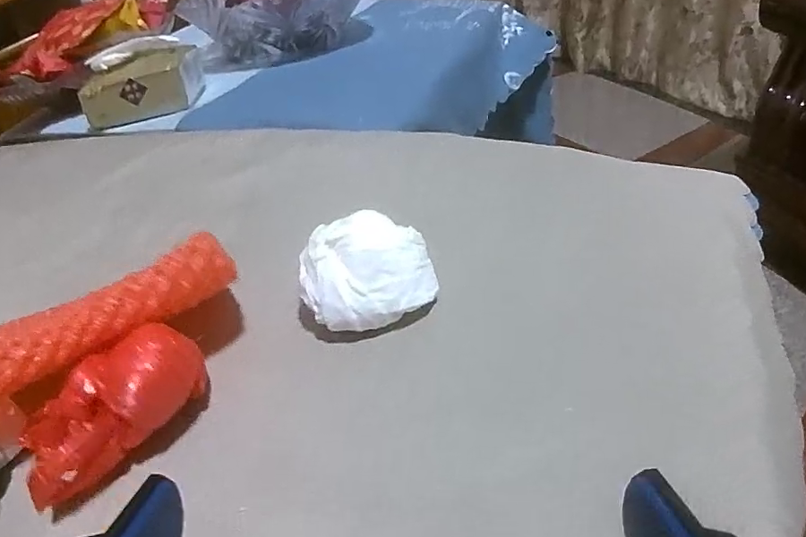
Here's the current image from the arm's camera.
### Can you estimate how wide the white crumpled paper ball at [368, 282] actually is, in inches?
The white crumpled paper ball at [368, 282] is roughly 2.3 in across.

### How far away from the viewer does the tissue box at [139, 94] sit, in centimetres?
In this image, the depth of the tissue box at [139, 94] is roughly 47.1 cm.

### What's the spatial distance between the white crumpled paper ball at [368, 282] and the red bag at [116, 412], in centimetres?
The vector from the white crumpled paper ball at [368, 282] to the red bag at [116, 412] has a length of 11.3 cm.

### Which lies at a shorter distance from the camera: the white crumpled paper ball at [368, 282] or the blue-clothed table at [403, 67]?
Between the white crumpled paper ball at [368, 282] and the blue-clothed table at [403, 67], the one that comes first in depth is the white crumpled paper ball.

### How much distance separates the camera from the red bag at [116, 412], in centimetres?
From where the picture was taken, the red bag at [116, 412] is about 17.7 cm away.

